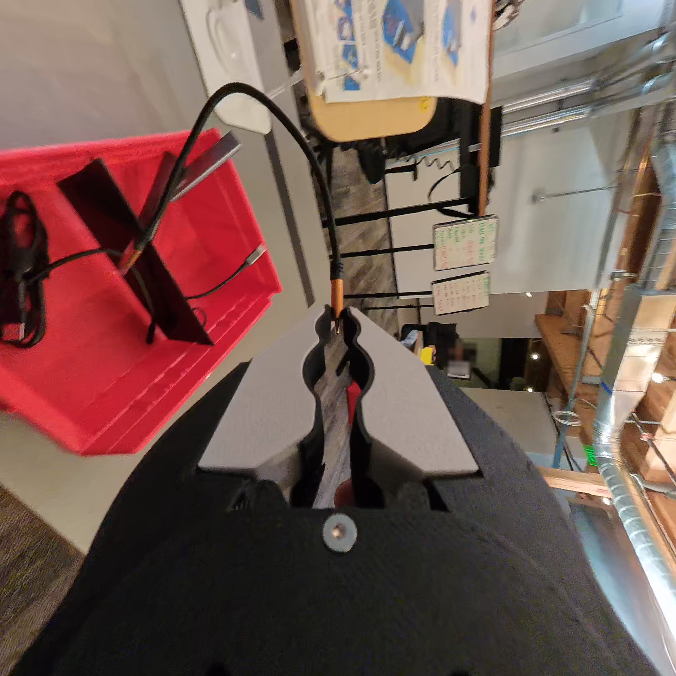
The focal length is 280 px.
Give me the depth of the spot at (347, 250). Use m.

Its depth is about 3.007m.

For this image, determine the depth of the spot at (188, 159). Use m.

Somewhere near 0.340m.

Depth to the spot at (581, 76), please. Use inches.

124.0in from the camera.

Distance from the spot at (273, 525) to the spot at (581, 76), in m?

Around 5.058m, point to point.

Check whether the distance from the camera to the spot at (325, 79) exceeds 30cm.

Yes.

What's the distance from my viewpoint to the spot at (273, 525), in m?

That's 0.050m.

